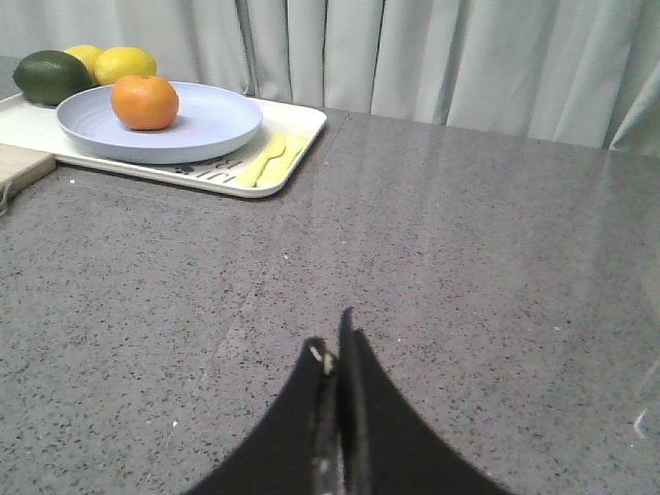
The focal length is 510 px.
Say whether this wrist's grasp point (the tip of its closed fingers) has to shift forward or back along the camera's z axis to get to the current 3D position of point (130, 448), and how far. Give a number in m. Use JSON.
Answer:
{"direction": "forward", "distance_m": 0.148}

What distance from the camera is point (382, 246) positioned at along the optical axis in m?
0.447

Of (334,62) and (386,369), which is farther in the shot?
(334,62)

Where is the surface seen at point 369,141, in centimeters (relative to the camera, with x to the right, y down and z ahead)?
(5.6, -12.2, 65.9)

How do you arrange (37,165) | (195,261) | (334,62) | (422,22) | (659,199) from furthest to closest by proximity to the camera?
(334,62) > (422,22) > (659,199) > (37,165) > (195,261)

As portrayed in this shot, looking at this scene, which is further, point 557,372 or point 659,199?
point 659,199

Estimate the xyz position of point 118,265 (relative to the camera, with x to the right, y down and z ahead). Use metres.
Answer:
(-0.159, 0.023, 0.389)

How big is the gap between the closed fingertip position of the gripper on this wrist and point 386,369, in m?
0.218

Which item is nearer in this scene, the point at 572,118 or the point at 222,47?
the point at 572,118

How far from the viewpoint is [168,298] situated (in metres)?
0.363

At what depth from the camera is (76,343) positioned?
32.0 cm

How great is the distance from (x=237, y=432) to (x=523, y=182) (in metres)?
0.455

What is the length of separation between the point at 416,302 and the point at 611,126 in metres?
0.503

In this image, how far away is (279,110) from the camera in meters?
0.706

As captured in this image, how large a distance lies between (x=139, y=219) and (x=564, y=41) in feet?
1.867

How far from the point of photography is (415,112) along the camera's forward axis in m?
0.751

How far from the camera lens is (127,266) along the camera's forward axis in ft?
1.275

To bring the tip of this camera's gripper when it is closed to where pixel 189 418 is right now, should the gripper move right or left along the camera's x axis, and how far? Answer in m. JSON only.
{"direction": "left", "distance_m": 0.079}

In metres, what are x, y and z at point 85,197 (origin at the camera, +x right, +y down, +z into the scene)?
(-0.222, -0.035, 0.471)

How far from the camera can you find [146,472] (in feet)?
0.831

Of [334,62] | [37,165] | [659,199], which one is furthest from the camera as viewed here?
[334,62]

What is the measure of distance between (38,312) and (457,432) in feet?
0.906

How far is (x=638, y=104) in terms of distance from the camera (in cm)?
68.3

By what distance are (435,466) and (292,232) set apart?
1.279 feet

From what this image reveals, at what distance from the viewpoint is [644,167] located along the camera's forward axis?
2.196 ft

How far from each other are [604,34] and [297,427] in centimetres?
71.6

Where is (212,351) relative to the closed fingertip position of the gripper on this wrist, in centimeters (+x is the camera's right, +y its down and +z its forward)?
(-7.6, 4.2, 20.9)
